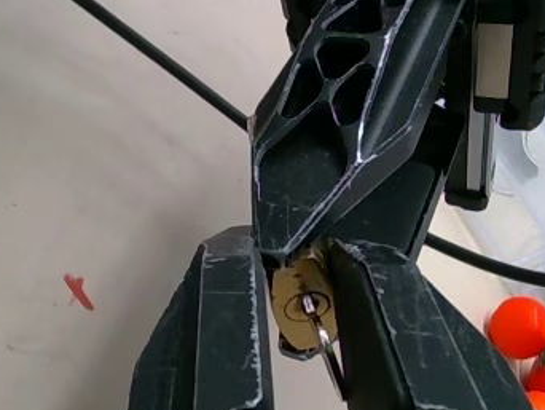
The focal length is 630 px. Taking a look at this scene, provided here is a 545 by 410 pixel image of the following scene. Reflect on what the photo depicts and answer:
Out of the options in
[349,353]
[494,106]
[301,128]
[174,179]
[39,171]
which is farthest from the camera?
[174,179]

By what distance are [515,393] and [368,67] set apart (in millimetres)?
59

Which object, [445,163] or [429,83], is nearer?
[429,83]

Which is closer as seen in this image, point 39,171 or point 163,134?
point 39,171

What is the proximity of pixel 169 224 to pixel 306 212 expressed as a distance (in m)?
0.18

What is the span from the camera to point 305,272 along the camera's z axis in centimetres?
9.7

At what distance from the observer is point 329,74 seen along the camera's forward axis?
114 millimetres

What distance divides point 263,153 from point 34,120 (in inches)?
6.59

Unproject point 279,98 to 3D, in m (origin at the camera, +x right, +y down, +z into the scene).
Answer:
(0.001, -0.019, 0.110)

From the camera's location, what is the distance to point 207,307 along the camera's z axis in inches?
2.91

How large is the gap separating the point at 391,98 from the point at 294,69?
18 mm

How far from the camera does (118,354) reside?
219 mm

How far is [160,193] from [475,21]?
0.17 meters

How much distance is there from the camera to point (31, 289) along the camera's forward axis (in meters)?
0.21

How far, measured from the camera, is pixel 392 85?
0.11 m

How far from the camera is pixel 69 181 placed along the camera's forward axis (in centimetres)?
24.1

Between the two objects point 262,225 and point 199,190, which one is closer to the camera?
point 262,225

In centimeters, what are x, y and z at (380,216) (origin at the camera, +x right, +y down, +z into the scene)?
(2.4, 0.2, 14.0)

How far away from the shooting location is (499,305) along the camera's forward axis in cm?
43.3

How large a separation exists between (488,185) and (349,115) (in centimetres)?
8.4

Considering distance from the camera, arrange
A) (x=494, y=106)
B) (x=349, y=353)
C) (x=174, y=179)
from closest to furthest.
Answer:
1. (x=349, y=353)
2. (x=494, y=106)
3. (x=174, y=179)

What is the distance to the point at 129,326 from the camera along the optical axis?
0.23 metres

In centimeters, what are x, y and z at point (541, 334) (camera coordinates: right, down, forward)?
(17.2, 8.3, 40.6)
